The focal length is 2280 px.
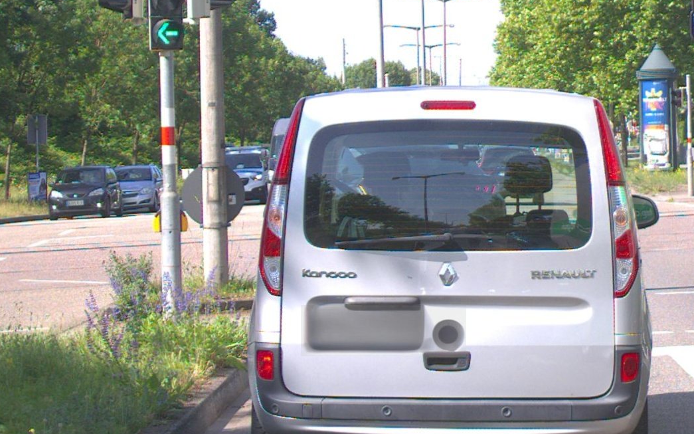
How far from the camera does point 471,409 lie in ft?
30.4

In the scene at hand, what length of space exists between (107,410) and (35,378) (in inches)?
43.0

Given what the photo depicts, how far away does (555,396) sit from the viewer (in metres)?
9.26

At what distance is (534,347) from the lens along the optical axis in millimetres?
9258

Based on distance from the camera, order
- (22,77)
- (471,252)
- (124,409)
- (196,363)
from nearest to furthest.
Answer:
1. (471,252)
2. (124,409)
3. (196,363)
4. (22,77)

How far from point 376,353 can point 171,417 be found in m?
2.10

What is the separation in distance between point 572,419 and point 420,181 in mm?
2199

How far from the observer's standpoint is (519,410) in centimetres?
926

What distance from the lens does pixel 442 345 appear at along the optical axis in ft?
31.0

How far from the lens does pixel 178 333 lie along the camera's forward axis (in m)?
14.6

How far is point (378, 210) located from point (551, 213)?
964 millimetres

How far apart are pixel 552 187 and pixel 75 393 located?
2.69m

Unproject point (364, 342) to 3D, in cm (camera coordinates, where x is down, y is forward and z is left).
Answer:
(51, 938, -7)

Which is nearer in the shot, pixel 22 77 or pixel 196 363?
pixel 196 363

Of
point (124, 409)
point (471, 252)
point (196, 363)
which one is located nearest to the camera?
point (471, 252)

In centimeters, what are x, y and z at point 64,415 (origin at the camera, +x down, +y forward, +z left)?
(93, 1085, 133)

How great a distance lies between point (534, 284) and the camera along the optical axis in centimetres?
925

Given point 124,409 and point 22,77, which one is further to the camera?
point 22,77

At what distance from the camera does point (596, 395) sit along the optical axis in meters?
9.28

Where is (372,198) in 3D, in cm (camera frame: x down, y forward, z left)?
(-9, 1132, -13)

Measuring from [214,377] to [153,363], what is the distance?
58 cm

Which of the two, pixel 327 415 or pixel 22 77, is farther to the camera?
pixel 22 77

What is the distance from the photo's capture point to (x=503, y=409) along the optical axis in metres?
9.26
